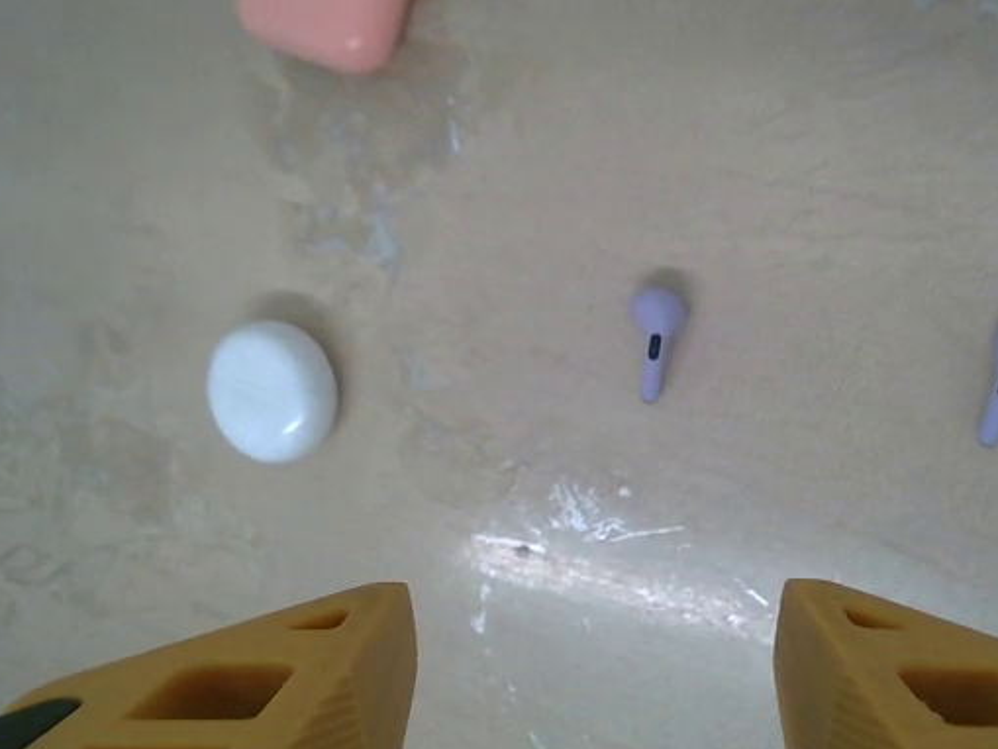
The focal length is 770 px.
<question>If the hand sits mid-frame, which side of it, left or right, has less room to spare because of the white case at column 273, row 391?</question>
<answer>Left.</answer>
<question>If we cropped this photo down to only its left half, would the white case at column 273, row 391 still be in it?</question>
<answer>Yes.</answer>
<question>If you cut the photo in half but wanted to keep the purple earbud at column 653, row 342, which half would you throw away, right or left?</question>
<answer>Left.</answer>
